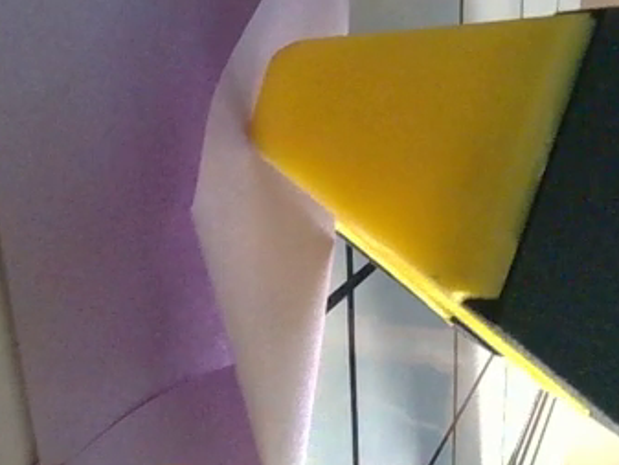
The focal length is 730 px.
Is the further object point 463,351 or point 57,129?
point 463,351

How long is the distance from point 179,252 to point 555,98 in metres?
0.067

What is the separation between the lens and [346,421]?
0.648 ft

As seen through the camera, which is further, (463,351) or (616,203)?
(463,351)

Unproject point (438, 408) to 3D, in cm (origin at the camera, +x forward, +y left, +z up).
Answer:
(28.0, -4.9, -6.8)

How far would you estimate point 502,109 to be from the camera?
0.080m

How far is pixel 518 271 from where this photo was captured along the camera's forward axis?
0.081 meters

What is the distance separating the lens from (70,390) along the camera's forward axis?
10.2cm

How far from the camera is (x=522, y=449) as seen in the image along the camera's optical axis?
18.68 inches

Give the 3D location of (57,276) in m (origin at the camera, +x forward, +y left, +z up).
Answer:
(0.098, 0.034, -0.006)

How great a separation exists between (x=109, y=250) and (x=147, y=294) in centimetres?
1.2

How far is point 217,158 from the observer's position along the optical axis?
0.404 ft

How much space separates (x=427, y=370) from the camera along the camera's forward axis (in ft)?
0.860

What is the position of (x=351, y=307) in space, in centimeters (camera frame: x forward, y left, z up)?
(19.2, -1.1, -2.0)

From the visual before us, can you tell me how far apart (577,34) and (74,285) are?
7.1 centimetres

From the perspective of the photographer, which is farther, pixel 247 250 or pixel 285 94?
pixel 247 250

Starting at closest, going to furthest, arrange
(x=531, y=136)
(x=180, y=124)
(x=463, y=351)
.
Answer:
(x=531, y=136), (x=180, y=124), (x=463, y=351)

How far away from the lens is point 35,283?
9.4 cm

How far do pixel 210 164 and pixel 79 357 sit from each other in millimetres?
39

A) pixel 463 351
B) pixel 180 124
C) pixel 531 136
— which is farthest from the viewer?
pixel 463 351

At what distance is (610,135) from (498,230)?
0.016 metres

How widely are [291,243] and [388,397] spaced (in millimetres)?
102

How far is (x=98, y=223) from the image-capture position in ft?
0.340
